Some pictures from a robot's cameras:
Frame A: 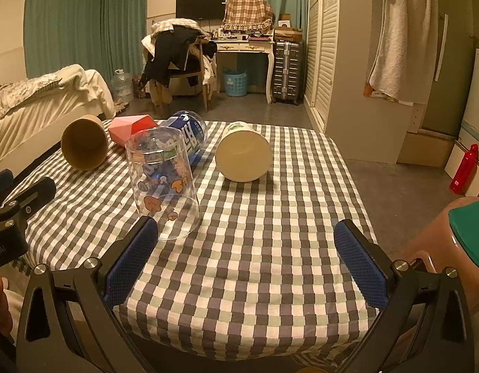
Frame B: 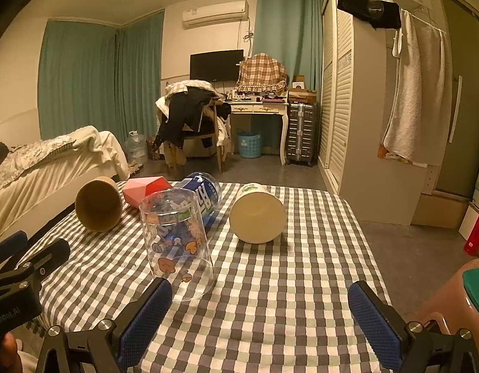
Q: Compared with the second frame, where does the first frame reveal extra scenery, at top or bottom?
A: bottom
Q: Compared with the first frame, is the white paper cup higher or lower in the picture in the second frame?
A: lower
